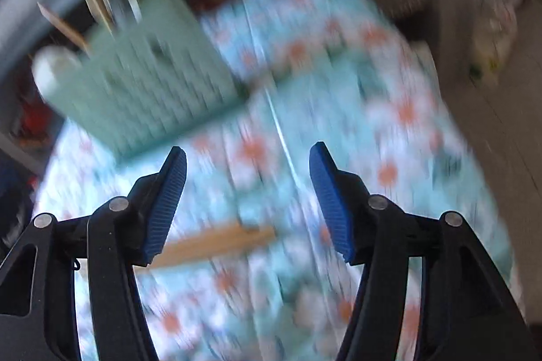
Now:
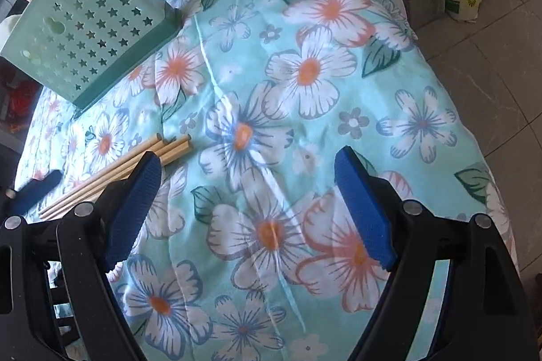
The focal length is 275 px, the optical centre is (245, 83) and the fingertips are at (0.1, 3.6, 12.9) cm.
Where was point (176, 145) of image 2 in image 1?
[258, 234]
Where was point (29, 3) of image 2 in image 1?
[88, 53]
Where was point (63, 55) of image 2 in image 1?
[115, 108]
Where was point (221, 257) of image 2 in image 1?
[305, 332]
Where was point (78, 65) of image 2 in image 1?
[130, 119]
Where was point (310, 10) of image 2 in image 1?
[386, 109]
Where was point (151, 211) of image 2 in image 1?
[232, 291]
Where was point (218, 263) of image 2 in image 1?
[302, 336]
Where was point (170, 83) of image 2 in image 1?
[246, 165]
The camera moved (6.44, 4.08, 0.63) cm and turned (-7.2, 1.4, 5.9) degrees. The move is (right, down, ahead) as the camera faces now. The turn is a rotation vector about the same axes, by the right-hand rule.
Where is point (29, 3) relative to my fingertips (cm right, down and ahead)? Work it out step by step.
Match in image 1: (88, 53)
Lens distortion: too large to triangulate
Depth by eye ≈ 20.4 cm
Right of the camera ≈ -21.8 cm
Down from the camera ≈ -8.1 cm
From the fingertips = (right, down, depth) - fingertips = (-21.8, -8.1, 20.4) - (0.1, 3.6, 12.9) = (-21.9, -11.7, 7.5) cm
Between the fingers? no
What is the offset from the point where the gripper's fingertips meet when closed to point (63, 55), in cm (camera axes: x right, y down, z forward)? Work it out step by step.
Match in image 1: (115, 108)
Lens distortion: too large to triangulate
Depth by eye ≈ 25.8 cm
Right of the camera ≈ -20.5 cm
Down from the camera ≈ -3.2 cm
From the fingertips = (right, down, depth) - fingertips = (-20.5, -3.2, 25.8) - (0.1, 3.6, 12.9) = (-20.6, -6.8, 12.9) cm
Between the fingers? no
